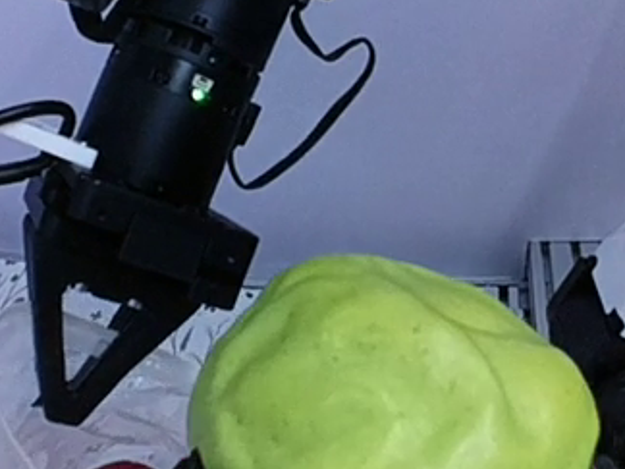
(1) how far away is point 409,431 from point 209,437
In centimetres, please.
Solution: 3.0 centimetres
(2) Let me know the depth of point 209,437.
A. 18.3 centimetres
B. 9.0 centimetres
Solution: B.
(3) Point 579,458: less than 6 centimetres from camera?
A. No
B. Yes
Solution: A.
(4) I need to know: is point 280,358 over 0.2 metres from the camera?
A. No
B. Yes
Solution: A.
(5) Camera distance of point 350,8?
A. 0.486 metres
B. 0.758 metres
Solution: A.
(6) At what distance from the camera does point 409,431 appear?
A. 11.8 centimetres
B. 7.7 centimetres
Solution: B.
